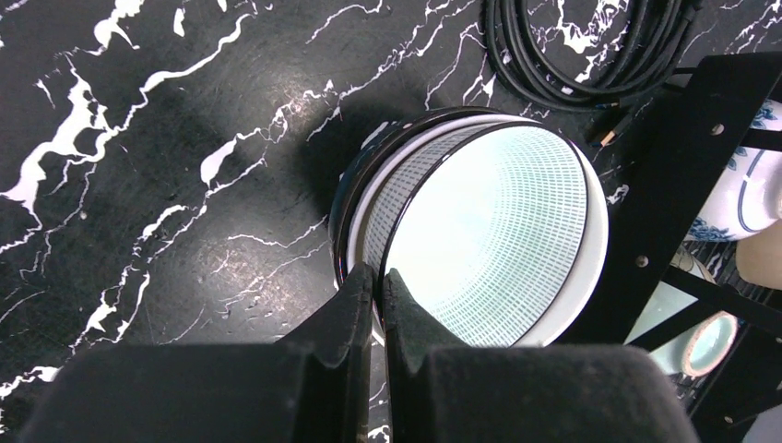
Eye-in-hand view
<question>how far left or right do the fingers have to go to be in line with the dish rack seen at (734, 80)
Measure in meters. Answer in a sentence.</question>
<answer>The left/right gap between the gripper fingers and the dish rack seen at (734, 80) measures 0.228 meters right.</answer>
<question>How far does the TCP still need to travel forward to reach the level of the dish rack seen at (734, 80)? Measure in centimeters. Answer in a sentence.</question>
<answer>Measured along the approach axis, the fingertips are short of the dish rack seen at (734, 80) by 15.2 centimeters.</answer>
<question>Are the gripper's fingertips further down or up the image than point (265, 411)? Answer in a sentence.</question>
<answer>In the image, the gripper's fingertips appear further up.</answer>
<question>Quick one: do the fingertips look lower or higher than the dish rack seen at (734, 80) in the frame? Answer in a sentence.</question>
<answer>The fingertips are lower in the frame.</answer>
